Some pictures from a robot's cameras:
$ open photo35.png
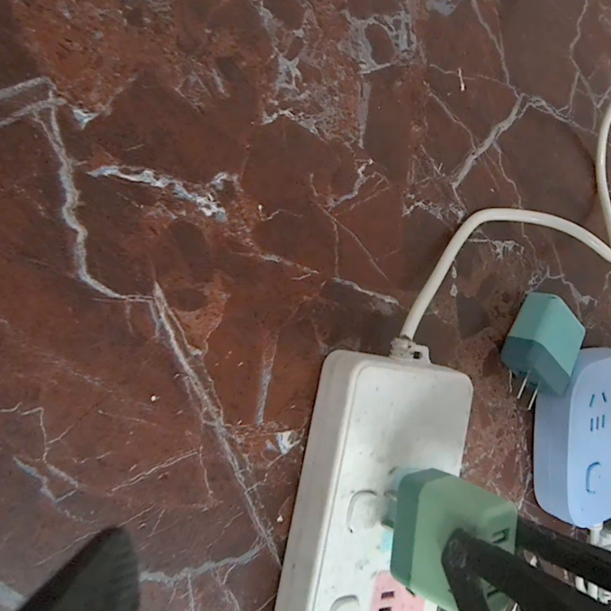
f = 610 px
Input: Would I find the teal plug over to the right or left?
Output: right
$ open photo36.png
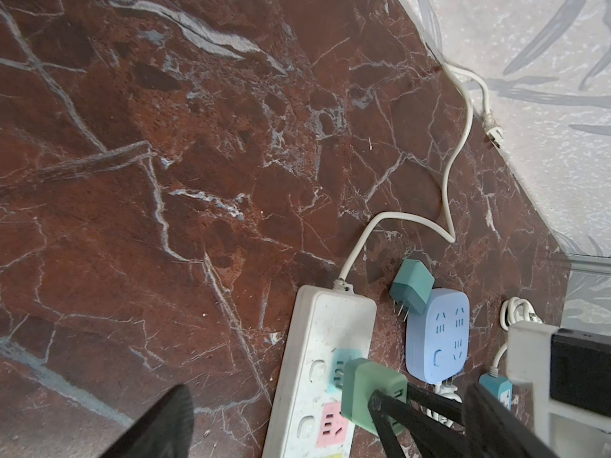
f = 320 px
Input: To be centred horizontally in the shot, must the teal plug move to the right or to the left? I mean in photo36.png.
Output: left
